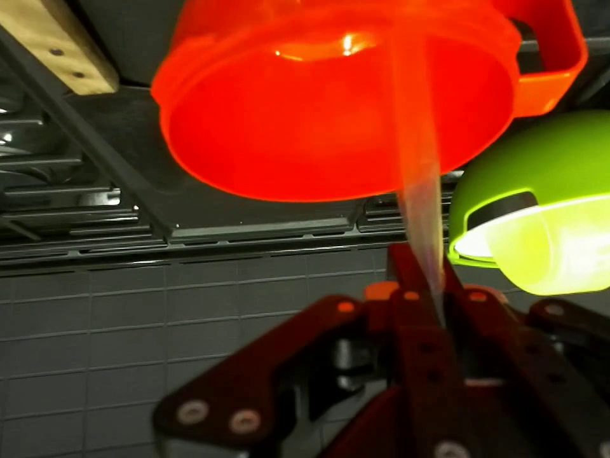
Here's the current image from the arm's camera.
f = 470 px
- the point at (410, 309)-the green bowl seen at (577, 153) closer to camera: point at (410, 309)
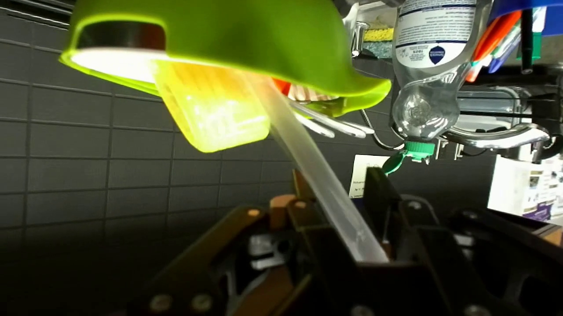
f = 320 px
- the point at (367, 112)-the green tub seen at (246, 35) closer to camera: green tub seen at (246, 35)
